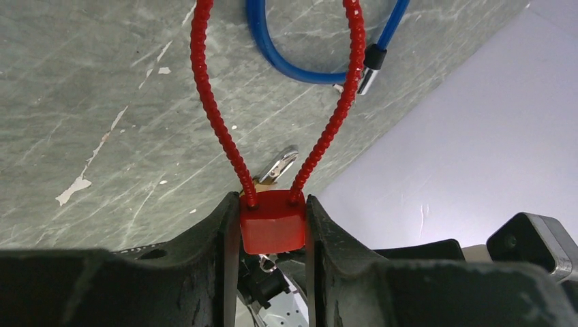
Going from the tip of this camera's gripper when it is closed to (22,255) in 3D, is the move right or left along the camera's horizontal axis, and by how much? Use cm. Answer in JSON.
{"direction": "left", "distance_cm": 2.5}

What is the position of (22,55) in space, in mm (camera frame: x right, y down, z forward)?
(-137, -57, 150)

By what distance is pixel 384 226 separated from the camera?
0.754 m

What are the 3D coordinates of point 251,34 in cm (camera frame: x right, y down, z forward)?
(-2.8, -10.2, 22.9)

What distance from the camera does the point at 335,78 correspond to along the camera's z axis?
334 mm

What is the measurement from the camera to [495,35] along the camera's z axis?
26.04 inches

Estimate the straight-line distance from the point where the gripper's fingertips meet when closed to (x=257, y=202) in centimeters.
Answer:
1.3

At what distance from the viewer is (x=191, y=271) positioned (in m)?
0.065

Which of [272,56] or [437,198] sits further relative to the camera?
[437,198]

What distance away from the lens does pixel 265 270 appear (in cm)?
56.5

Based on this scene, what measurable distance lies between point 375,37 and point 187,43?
0.227 m

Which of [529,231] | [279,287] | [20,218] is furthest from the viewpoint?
[279,287]

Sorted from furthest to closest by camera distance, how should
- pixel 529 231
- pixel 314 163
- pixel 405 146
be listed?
1. pixel 405 146
2. pixel 529 231
3. pixel 314 163

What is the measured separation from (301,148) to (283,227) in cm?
32.9

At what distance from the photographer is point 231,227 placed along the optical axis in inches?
4.26

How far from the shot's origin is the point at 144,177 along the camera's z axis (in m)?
0.287

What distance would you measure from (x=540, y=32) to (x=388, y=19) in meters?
0.538

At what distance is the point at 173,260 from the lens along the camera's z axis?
70mm

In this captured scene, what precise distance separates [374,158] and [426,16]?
438 mm

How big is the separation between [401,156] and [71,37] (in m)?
0.713

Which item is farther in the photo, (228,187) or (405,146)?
(405,146)

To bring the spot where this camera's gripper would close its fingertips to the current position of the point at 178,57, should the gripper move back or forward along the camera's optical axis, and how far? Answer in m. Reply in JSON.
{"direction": "forward", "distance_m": 0.057}

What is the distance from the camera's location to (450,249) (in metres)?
0.202

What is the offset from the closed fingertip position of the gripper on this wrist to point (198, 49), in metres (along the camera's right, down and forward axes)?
(-0.027, -0.060, -0.041)

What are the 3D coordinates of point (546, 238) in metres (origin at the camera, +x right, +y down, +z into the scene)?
(0.156, 0.044, 0.176)

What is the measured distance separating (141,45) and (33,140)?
0.311ft

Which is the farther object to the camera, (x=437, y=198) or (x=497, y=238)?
(x=437, y=198)
